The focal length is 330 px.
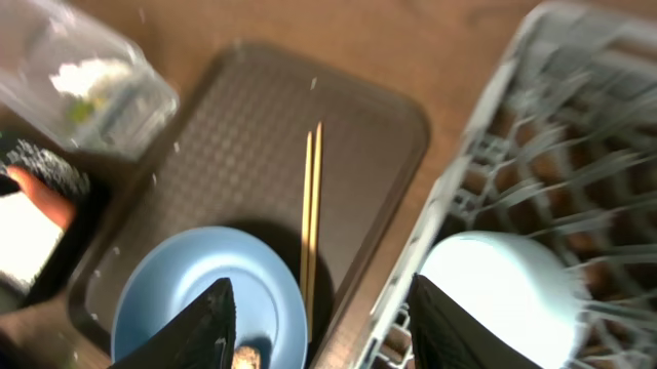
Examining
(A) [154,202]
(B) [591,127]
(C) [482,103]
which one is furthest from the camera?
(A) [154,202]

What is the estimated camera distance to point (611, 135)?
0.333 meters

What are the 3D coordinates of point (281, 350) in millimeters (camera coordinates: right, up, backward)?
(-44, -172, -340)

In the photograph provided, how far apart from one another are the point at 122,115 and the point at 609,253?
522 millimetres

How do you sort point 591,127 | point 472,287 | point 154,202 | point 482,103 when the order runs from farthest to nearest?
point 154,202 → point 591,127 → point 482,103 → point 472,287

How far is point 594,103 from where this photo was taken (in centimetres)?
34.2

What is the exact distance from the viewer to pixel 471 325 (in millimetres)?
69

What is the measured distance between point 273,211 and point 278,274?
7.7 centimetres

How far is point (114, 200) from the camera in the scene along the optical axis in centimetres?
42.8

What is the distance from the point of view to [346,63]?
422 mm

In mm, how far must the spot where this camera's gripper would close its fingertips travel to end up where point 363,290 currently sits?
269

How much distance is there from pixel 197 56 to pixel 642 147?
0.530m

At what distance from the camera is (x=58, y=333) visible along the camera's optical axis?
396 millimetres

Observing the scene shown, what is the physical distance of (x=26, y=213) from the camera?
1.449 ft

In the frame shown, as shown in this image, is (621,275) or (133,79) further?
(133,79)

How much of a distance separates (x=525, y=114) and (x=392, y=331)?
0.266 meters

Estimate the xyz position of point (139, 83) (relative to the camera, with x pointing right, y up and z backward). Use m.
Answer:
(-0.209, 0.112, -0.372)

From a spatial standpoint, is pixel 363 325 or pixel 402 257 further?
pixel 363 325

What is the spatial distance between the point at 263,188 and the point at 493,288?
0.260 m

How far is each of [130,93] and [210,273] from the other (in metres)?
0.220

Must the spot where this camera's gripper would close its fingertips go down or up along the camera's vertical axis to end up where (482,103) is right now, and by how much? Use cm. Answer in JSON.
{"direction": "up", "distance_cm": 10.8}

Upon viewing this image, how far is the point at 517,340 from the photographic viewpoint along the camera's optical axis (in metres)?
0.226

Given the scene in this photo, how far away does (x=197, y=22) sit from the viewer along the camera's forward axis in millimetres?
481

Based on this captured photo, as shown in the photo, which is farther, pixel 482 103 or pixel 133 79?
pixel 133 79

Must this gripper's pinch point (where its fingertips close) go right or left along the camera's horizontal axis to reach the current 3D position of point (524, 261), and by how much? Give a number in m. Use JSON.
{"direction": "right", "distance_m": 0.140}

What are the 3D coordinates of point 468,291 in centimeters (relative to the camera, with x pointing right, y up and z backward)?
(10.8, -8.2, -24.9)

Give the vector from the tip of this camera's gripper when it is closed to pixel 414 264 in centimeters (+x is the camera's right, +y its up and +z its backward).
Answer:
(6.8, -2.8, -16.0)
